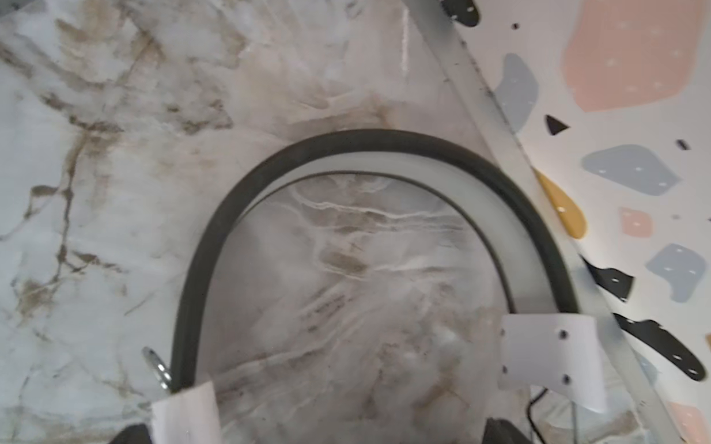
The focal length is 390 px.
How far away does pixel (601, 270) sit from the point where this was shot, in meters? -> 0.266
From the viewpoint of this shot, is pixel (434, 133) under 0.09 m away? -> No.
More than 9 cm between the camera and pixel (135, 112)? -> Yes.
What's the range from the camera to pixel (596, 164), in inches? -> 8.8
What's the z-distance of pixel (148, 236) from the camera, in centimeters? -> 14.7
